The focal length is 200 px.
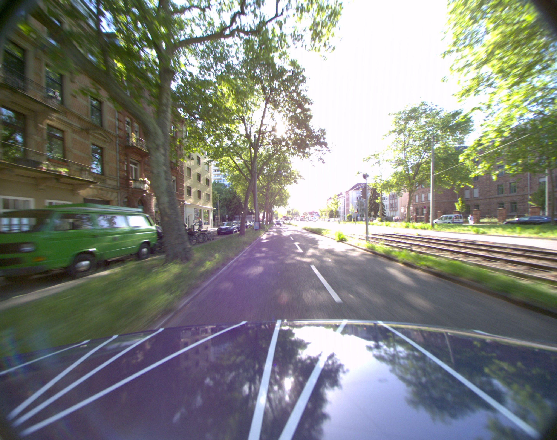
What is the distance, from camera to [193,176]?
30724mm

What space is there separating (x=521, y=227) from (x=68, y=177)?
121 feet

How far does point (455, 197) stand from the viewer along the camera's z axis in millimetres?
49418

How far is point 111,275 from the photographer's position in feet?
17.4

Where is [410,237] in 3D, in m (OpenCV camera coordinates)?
(10.50, 1.26, 15.71)

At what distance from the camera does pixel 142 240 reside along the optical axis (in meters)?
7.56

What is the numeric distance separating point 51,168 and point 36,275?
1172 centimetres

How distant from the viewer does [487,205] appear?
42.4 m

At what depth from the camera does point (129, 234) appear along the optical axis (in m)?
6.90

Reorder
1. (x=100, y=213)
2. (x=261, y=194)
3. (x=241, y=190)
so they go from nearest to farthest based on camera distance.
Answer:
(x=100, y=213) < (x=261, y=194) < (x=241, y=190)

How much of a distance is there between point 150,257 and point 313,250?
7604 millimetres

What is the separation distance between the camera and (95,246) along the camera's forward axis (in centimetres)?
560

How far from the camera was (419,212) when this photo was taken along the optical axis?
5590 centimetres

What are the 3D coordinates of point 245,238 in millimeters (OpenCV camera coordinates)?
(-2783, 1288, 15775)

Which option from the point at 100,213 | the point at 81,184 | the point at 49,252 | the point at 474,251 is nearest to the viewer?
the point at 49,252

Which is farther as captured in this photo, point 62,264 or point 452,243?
point 452,243

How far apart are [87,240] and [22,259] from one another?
127 centimetres

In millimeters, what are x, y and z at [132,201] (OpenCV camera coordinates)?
(-13522, -1862, 17943)

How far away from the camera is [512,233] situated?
16216 millimetres

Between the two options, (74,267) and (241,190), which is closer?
(74,267)

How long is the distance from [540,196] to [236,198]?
222 feet

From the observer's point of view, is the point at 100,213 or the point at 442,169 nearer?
the point at 100,213

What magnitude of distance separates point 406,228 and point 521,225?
36.6 ft
